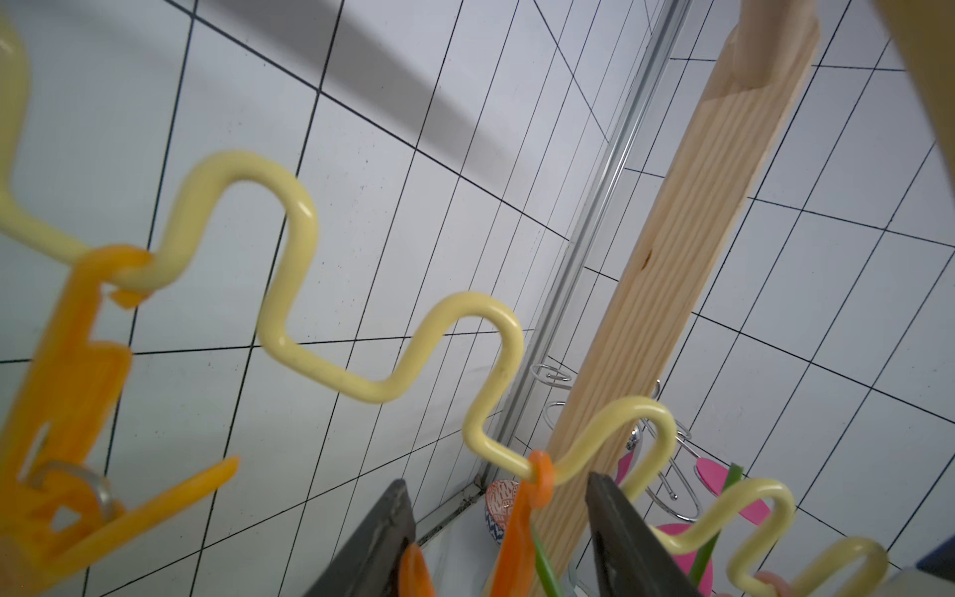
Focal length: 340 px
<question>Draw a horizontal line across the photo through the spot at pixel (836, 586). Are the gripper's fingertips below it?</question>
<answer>no</answer>
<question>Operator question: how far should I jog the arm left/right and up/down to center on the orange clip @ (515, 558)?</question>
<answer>right 0.006 metres, down 0.009 metres</answer>
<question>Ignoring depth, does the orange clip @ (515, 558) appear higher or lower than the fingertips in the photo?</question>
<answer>lower</answer>
